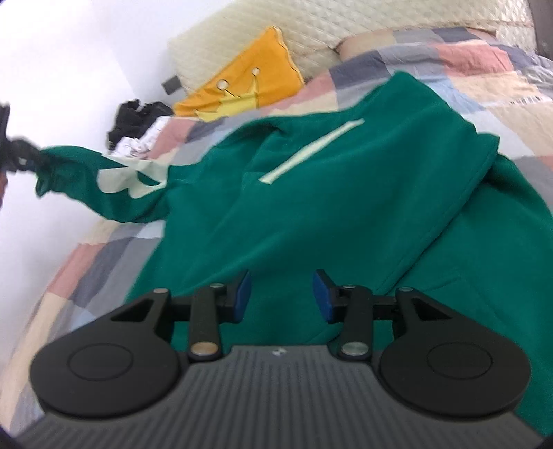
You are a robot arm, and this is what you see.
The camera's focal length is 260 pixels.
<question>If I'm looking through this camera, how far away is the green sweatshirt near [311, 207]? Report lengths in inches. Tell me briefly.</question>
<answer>Depth: 9.0 inches.</answer>
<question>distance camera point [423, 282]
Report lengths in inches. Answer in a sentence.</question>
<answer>It's about 6.1 inches away.</answer>
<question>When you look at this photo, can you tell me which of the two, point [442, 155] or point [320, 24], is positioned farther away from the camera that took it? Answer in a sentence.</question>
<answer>The more distant is point [320, 24].</answer>
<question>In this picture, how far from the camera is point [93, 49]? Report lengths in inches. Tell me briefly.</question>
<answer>Approximately 39.2 inches.</answer>
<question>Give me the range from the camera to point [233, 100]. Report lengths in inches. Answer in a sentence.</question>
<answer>It's 35.9 inches away.</answer>
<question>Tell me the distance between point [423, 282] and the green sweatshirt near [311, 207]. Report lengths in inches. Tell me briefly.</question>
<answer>Somewhere around 4.6 inches.</answer>
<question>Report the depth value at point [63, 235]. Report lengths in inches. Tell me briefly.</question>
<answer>Somewhere near 36.0 inches.</answer>
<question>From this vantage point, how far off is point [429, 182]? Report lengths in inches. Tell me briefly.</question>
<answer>8.0 inches, roughly.</answer>
